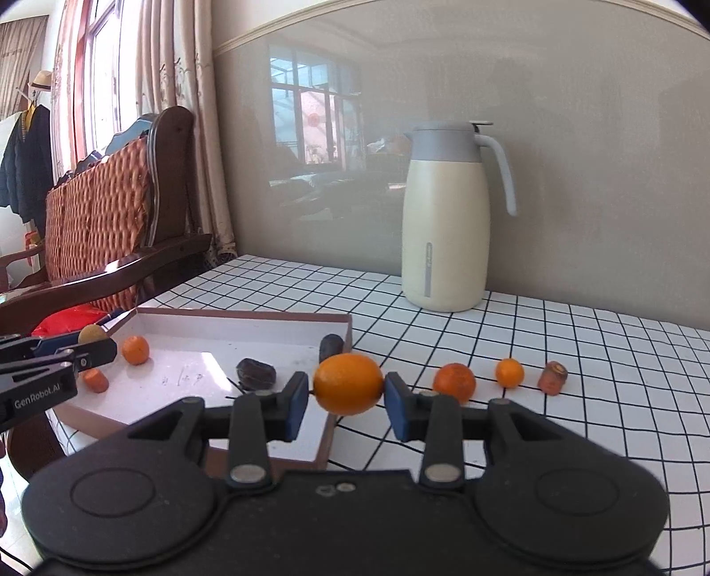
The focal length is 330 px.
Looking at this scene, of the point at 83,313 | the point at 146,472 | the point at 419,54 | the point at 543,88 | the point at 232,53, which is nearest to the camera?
the point at 146,472

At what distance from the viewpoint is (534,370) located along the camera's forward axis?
1.092ft

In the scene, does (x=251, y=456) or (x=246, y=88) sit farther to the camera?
(x=246, y=88)

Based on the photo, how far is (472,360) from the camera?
1.208 feet

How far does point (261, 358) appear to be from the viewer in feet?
1.28

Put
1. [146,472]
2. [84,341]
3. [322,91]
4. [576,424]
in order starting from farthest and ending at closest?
[322,91], [576,424], [84,341], [146,472]

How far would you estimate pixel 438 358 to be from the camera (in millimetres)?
377

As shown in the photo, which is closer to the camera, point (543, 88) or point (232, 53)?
point (543, 88)

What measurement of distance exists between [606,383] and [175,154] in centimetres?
92.2

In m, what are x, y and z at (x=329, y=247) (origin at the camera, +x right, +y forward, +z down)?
(-0.035, 0.696, -0.114)

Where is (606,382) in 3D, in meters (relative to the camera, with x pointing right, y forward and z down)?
(0.304, 0.290, 0.095)

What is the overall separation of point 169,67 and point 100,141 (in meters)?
1.33

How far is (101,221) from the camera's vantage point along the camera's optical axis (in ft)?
2.63

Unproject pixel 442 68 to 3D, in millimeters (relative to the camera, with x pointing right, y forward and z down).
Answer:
(162, 438, -392)

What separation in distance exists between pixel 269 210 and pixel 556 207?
0.60 meters

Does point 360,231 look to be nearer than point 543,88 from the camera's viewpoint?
No

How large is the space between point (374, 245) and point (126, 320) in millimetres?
463

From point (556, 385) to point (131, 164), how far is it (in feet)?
3.20

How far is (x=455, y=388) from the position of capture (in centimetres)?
28.9

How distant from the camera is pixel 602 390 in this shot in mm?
281

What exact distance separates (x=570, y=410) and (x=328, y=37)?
28.45 inches

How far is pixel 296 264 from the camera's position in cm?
69.7

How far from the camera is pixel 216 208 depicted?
2.505ft
